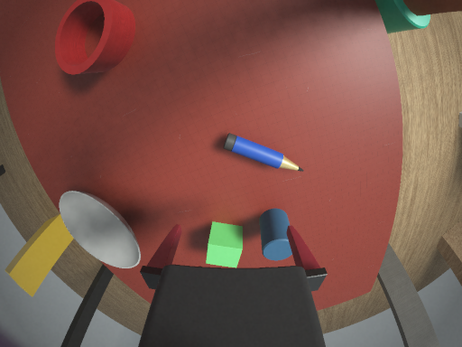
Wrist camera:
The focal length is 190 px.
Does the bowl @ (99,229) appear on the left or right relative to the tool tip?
left

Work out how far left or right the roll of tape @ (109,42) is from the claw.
12.4 cm left

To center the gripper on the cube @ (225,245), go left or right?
left

